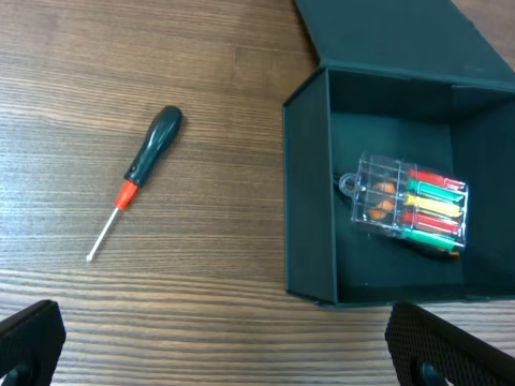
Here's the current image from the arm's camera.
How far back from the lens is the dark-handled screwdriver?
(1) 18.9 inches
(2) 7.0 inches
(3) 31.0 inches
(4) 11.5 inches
4

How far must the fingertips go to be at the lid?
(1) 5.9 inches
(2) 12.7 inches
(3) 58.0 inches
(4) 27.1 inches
2

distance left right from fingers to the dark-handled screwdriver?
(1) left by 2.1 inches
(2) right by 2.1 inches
1

